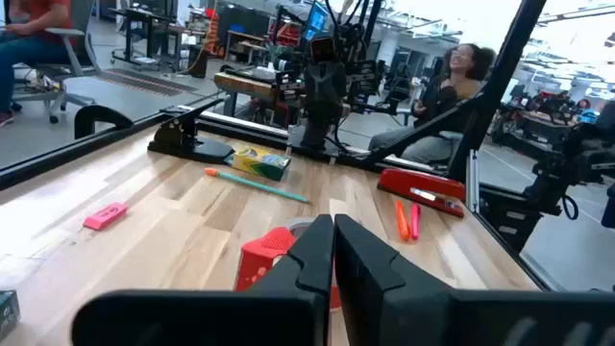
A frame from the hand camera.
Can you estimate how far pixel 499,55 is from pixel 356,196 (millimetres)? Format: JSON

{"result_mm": 439}

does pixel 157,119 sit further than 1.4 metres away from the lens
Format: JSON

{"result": false}

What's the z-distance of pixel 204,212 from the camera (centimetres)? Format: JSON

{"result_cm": 42.8}

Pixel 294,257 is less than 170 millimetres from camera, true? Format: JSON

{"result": true}

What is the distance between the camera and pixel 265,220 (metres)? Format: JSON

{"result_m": 0.446}

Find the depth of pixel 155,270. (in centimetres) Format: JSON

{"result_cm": 31.3}

